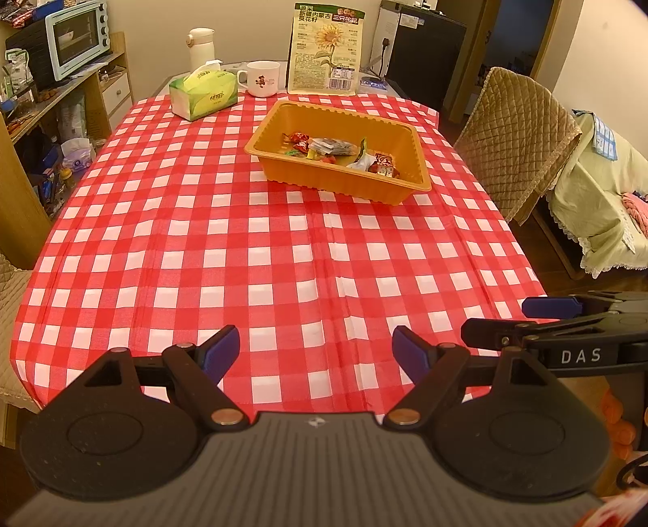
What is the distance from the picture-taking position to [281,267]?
36.6cm

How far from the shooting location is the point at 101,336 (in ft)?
0.900

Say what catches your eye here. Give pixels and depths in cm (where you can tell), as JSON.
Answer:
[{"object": "orange plastic tray", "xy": [409, 129], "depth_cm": 52.1}, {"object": "tall sunflower-seed bag", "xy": [326, 48], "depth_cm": 66.0}, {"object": "white flask", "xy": [201, 48], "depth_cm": 57.8}, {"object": "toaster oven", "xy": [75, 39]}, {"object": "green tissue box", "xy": [202, 95], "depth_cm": 54.9}, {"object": "white mug", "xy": [261, 79], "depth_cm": 63.6}]

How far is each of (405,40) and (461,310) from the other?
1077mm

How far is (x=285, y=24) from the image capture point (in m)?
1.087

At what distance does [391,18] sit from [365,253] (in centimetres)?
111.3

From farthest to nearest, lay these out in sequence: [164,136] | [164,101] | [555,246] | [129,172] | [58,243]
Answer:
[555,246] → [164,101] → [164,136] → [129,172] → [58,243]

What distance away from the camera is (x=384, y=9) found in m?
0.964

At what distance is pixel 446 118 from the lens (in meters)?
2.636

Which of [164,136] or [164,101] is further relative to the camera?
[164,101]

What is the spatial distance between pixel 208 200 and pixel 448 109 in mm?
2984

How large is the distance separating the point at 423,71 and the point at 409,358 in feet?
4.164

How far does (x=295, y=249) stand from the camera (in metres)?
0.386

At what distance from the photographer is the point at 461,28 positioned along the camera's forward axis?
85.1cm

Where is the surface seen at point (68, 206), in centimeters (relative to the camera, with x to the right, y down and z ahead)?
(-43.2, -8.7, 39.0)

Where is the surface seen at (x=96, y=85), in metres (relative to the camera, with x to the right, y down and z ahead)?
(-0.912, -0.709, 0.855)

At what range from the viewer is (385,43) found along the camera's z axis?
3.202 ft
